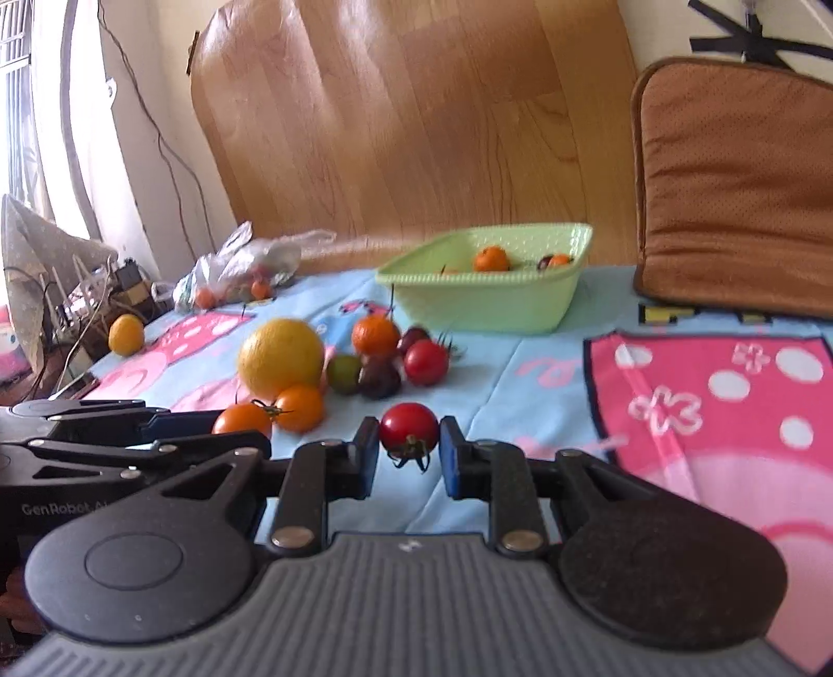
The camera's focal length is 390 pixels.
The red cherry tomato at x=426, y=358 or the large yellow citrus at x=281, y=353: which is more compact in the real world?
the red cherry tomato
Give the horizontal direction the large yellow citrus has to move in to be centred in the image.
right
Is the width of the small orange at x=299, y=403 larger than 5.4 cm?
no
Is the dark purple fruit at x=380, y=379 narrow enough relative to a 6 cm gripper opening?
yes
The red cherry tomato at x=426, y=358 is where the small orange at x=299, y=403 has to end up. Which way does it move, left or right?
right
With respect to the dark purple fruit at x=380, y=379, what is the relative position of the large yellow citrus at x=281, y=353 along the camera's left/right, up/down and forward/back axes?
6.6 cm to the left; 1.6 cm up; 0.0 cm back
